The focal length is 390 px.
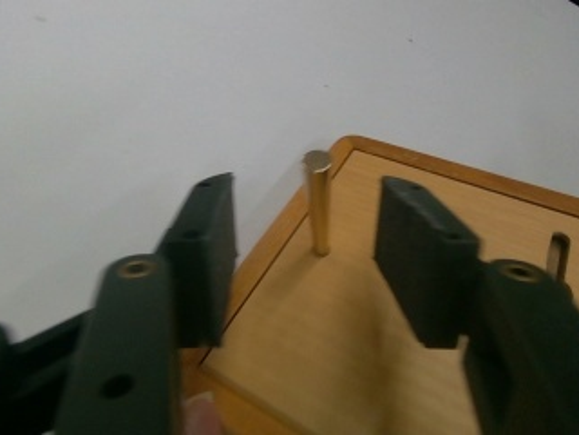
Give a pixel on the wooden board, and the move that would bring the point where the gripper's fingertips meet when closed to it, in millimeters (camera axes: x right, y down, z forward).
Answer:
[346,325], offset (14, 35, 4)

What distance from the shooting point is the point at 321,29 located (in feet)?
0.751

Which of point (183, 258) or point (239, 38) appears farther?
point (239, 38)

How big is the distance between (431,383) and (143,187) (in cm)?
11.7

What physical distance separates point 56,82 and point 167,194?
0.071m

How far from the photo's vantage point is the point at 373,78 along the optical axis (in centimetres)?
22.0

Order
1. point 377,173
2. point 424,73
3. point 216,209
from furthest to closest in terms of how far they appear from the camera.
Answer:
1. point 424,73
2. point 377,173
3. point 216,209

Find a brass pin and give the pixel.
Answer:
[317, 200]

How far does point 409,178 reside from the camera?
0.570ft

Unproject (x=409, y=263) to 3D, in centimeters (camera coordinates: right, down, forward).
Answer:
(2.8, 1.1, 9.3)

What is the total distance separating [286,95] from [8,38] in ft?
0.411

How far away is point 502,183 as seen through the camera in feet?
0.573

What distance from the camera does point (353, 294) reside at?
0.122m

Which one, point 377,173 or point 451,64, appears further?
point 451,64

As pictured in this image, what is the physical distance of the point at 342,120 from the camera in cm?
19.7

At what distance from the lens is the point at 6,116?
0.148m

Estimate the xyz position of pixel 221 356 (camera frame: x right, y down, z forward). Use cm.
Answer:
(-1.8, 3.7, 10.4)

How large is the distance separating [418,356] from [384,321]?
0.043 feet

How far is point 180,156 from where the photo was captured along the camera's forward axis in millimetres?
161
